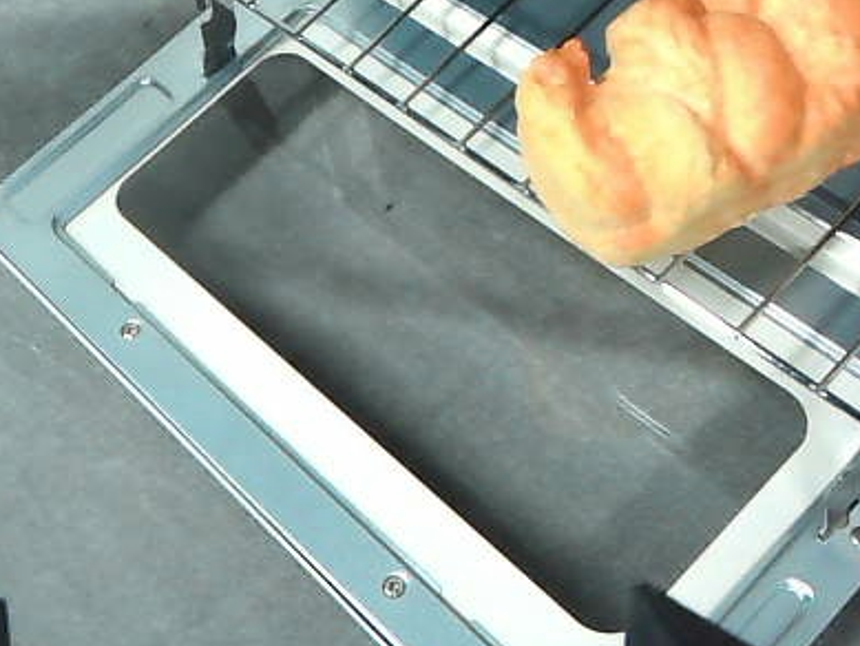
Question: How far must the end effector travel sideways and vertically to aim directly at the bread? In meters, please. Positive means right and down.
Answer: [0.096, -0.054]

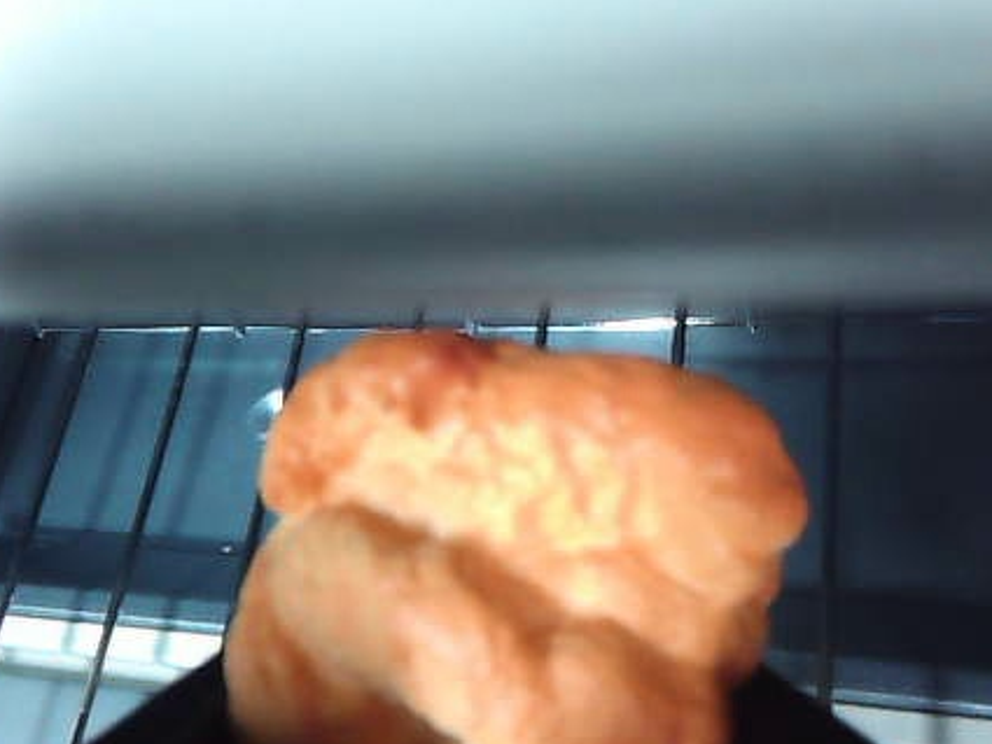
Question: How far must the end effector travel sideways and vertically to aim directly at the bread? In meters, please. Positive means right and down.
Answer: [0.002, -0.025]

